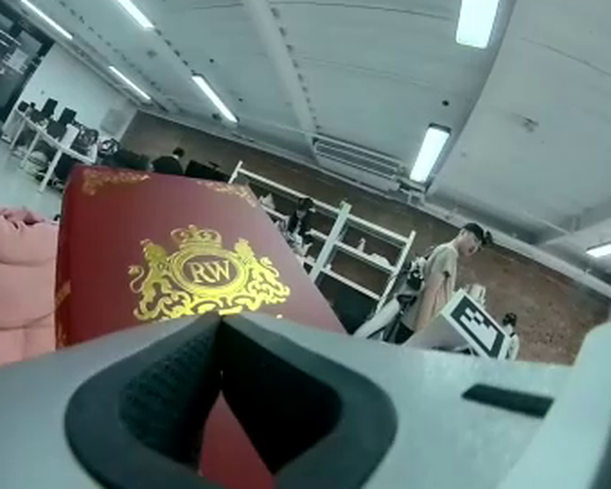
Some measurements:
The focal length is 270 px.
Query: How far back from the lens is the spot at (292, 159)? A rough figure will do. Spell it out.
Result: four hundred sixty-one centimetres
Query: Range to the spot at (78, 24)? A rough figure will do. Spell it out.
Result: two hundred fifty-one centimetres
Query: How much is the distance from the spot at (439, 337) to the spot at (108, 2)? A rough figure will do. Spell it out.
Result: four hundred fifty-eight centimetres
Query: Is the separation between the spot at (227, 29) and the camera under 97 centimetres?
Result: no
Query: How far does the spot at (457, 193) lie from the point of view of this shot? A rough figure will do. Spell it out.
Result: three hundred ninety-eight centimetres
